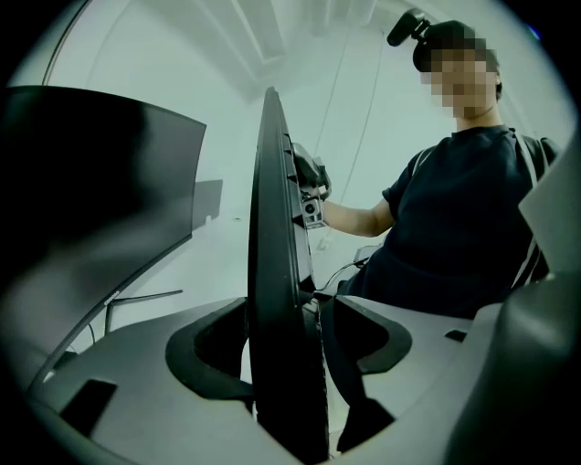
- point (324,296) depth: 55.1 in.
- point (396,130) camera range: 30.5 in.
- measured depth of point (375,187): 38.7 in.
